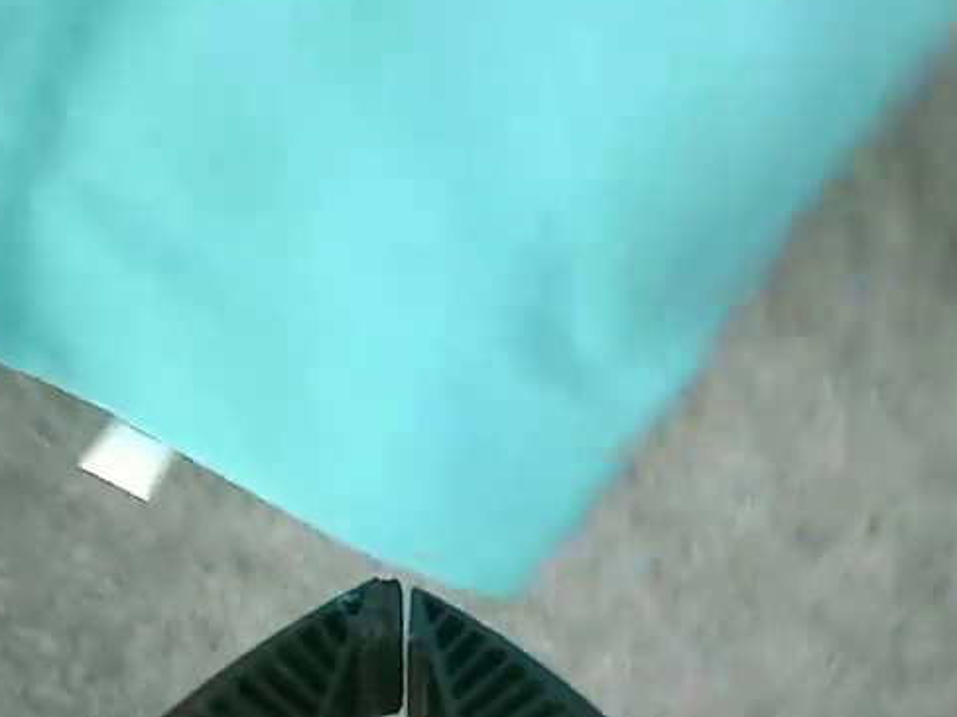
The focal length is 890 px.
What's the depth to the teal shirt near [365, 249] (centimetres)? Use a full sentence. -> By my estimate, the teal shirt near [365, 249] is 19.3 cm from the camera.
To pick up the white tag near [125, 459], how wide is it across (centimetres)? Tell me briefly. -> The white tag near [125, 459] has a width of 1.8 cm.
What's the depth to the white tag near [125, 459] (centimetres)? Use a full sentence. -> Seen from the camera, the white tag near [125, 459] lies at a depth of 21.4 cm.
